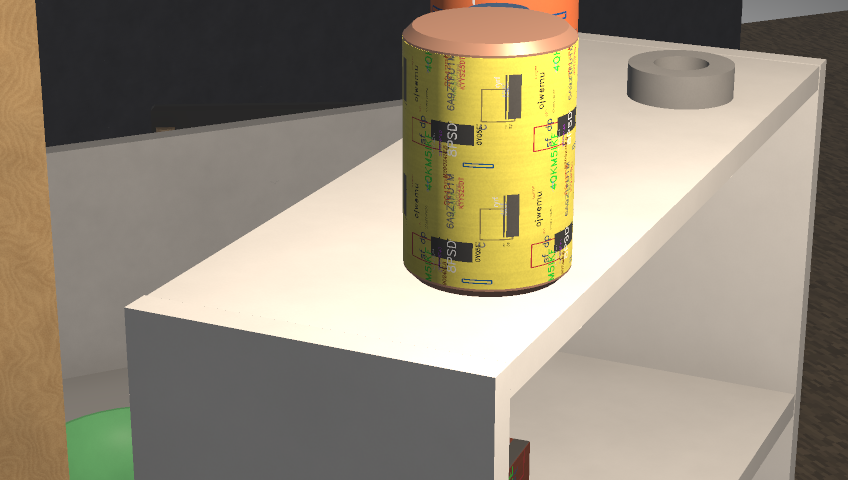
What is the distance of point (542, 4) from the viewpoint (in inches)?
36.64

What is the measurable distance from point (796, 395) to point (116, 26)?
3186 millimetres

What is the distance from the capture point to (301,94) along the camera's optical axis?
4.715 meters

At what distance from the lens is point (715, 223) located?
121.5 centimetres

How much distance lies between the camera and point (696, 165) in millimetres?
965

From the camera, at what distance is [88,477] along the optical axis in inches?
63.04

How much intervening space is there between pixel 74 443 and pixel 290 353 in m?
0.900

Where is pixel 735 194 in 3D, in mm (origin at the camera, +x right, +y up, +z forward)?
(200, 29, 1203)

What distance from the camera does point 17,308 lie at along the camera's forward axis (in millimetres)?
946

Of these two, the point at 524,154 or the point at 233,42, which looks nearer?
the point at 524,154

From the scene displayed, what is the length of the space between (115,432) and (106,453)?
0.020 meters

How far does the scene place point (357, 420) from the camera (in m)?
0.749

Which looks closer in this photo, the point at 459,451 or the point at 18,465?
the point at 459,451

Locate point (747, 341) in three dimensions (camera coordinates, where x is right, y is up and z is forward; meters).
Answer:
(0.212, -0.067, 1.232)

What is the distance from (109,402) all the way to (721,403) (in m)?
0.744

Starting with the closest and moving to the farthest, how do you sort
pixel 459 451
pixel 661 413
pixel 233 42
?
pixel 459 451 → pixel 661 413 → pixel 233 42

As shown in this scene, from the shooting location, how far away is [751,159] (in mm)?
1191
